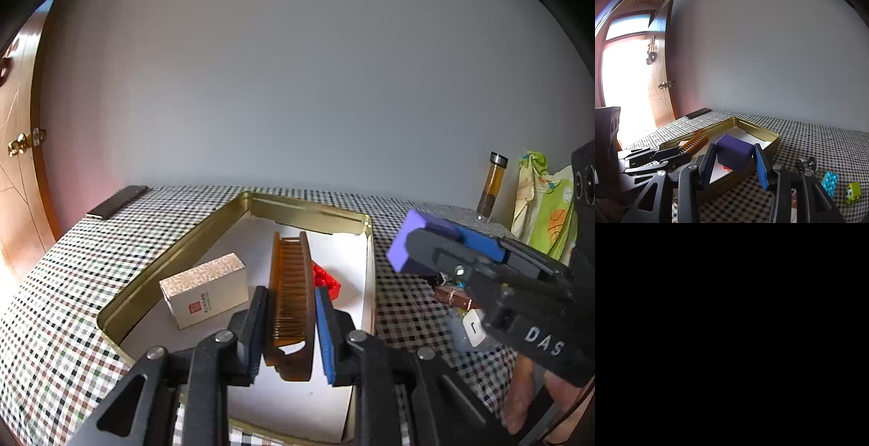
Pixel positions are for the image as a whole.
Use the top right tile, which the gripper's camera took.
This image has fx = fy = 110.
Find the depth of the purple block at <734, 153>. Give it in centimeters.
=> 10.2 cm
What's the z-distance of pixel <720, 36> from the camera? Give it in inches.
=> 20.0 in
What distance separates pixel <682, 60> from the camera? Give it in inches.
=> 29.3 in
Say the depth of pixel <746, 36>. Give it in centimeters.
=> 43.3 cm
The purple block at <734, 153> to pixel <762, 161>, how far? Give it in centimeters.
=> 3.1 cm
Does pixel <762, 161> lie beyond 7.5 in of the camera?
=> no
